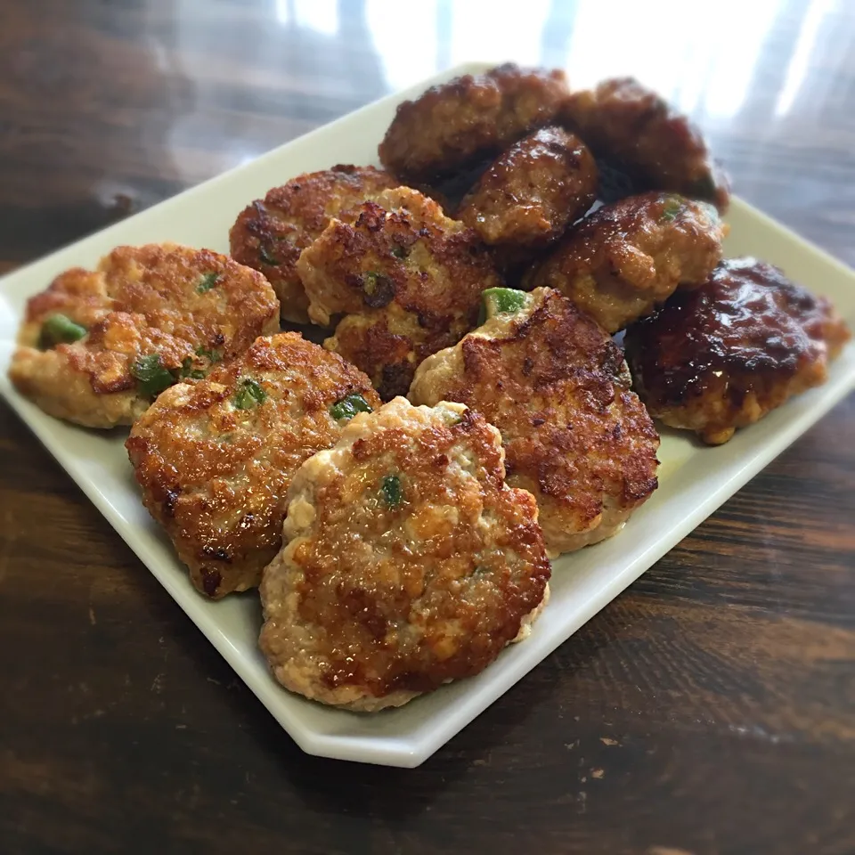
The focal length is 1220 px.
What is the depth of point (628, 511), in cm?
27.4
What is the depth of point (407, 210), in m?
0.31
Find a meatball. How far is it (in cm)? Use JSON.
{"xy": [401, 561], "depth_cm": 24.4}
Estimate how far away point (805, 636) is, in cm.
28.1
